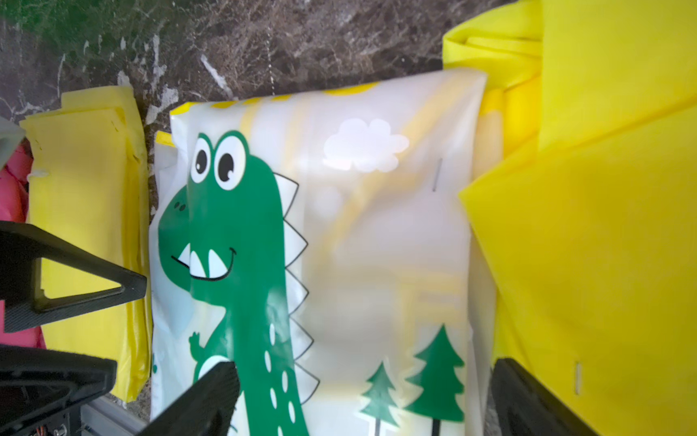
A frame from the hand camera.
Prompt: At what distance from the camera does pixel (279,287) appear? Don't use digits.
Response: Twelve centimetres.

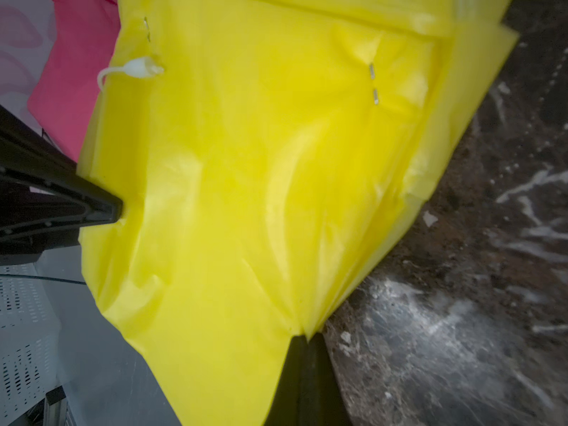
Prompt: At what distance from the camera does pixel (375,289) appear? Don't use digits.
Response: Fourteen centimetres.

